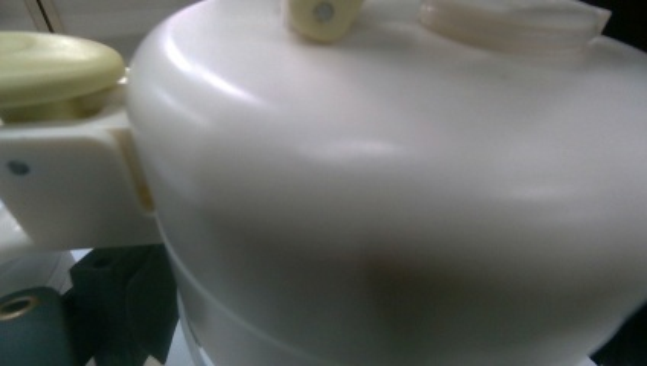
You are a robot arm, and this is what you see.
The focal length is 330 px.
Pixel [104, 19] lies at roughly 1.121 metres from the camera.
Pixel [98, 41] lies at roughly 1.144 metres from the camera.
